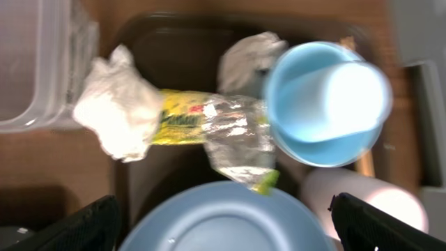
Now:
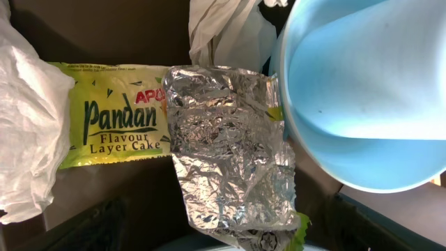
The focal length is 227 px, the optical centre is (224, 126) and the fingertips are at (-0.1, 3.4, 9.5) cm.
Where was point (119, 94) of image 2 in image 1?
[181, 106]
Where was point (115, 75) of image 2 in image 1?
[181, 96]
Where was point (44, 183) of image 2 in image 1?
[145, 144]
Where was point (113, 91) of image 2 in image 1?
[179, 104]
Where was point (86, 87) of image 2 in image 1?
[164, 101]
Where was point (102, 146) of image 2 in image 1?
[168, 134]
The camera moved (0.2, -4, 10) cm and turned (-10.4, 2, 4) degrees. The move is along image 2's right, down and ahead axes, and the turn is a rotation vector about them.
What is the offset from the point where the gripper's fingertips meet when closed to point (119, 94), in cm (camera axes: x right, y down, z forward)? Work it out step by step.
In image 1: (181, 106)
Lens distortion: small
Without the rotation = (181, 106) rotated by (10.4, -2, -4) degrees = (168, 67)
Parallax in x = 168 - 119 = 49 px
Pixels from centre = 168 - 224 = -56 px
Depth = (focal length × move right - pixels from centre × move ahead) / parallax = (227 × 0.2 - (-56) × 10) / 49 = (45.4 - (-560)) / 49 = 605.4 / 49 = 12.4 cm
Right of the camera = (x - centre x) × depth / focal length = (119 - 224) × 12.4 / 227 = -5.7 cm
Down from the camera = (y - centre y) × depth / focal length = (94 - 126) × 12.4 / 227 = -1.7 cm
From the fingertips = (right, down, depth) - fingertips = (-5.7, -1.7, 12.4) - (-0.1, 3.4, 9.5) = (-5.6, -5.1, 2.9) cm
Between the fingers? no
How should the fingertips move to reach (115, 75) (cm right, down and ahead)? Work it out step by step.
In image 1: (181, 96)
Lens distortion: small
Without the rotation = (181, 96) rotated by (10.4, -2, -4) degrees = (167, 56)
Parallax in x = 167 - 115 = 52 px
Pixels from centre = 167 - 224 = -57 px
Depth = (focal length × move right - pixels from centre × move ahead) / parallax = (227 × 0.2 - (-57) × 10) / 52 = (45.4 - (-570)) / 52 = 615.4 / 52 = 11.8 cm
Right of the camera = (x - centre x) × depth / focal length = (115 - 224) × 11.8 / 227 = -5.7 cm
Down from the camera = (y - centre y) × depth / focal length = (75 - 126) × 11.8 / 227 = -2.7 cm
From the fingertips = (right, down, depth) - fingertips = (-5.7, -2.7, 11.8) - (-0.1, 3.4, 9.5) = (-5.6, -6.1, 2.3) cm
Between the fingers? no
